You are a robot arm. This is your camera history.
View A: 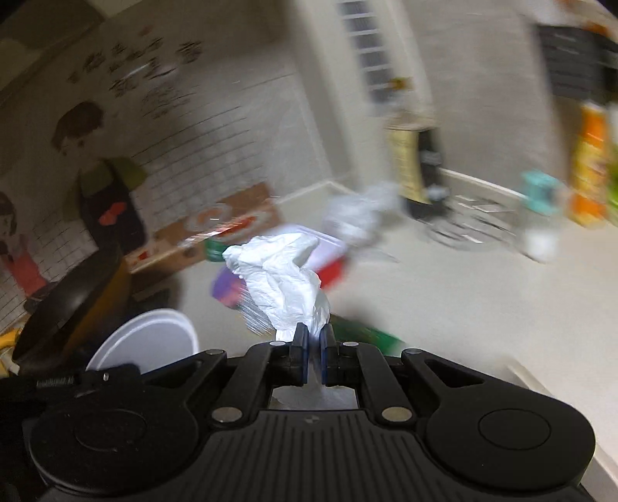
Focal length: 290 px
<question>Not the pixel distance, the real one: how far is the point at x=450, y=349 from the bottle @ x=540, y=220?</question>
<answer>about 0.232m</answer>
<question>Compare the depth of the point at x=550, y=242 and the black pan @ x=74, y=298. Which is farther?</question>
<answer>the black pan @ x=74, y=298</answer>
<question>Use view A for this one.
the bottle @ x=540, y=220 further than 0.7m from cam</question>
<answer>no</answer>
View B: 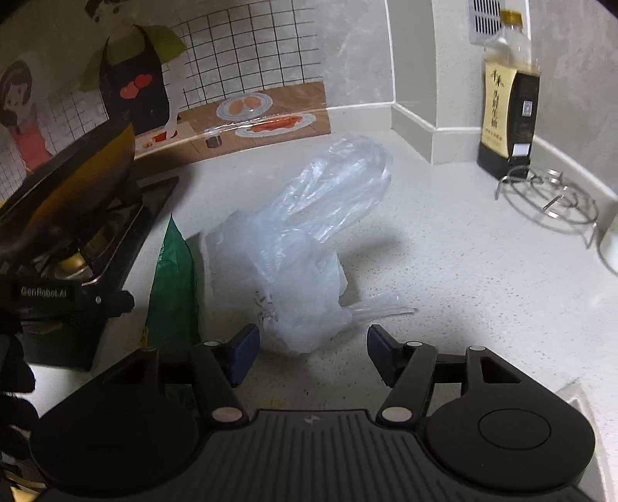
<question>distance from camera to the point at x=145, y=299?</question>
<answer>about 0.283m</answer>
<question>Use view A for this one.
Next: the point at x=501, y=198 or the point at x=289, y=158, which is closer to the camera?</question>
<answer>the point at x=501, y=198</answer>
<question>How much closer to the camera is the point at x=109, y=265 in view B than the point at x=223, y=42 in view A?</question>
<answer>0.166m</answer>
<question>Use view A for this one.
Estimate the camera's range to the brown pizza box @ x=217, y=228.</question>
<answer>about 0.683m</answer>
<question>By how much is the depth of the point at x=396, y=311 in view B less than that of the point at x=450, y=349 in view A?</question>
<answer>0.057m</answer>
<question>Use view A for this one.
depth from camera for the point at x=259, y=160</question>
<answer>about 0.645m</answer>
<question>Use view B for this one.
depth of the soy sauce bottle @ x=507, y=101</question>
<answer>about 0.286m</answer>
